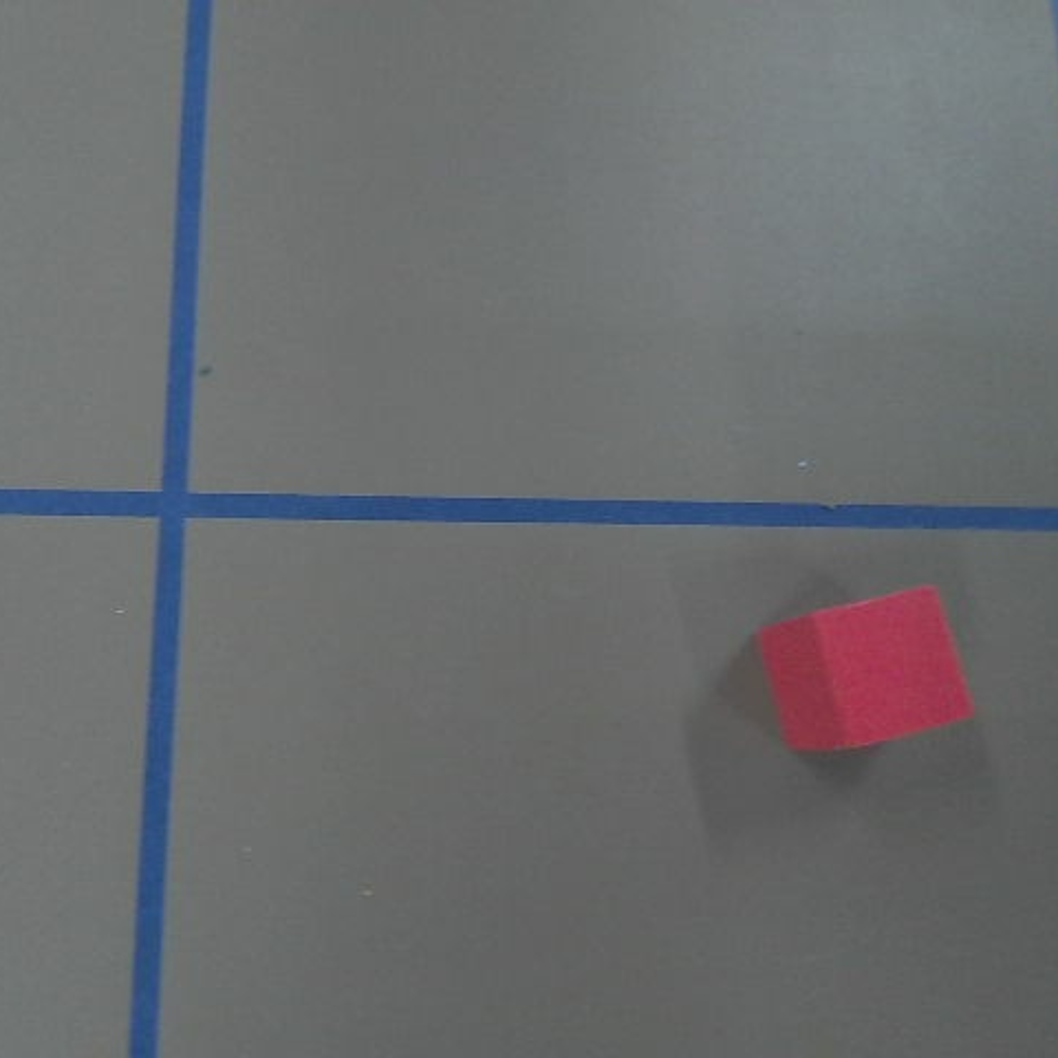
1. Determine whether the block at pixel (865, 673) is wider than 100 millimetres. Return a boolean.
false
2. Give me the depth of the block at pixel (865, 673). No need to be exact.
365 millimetres
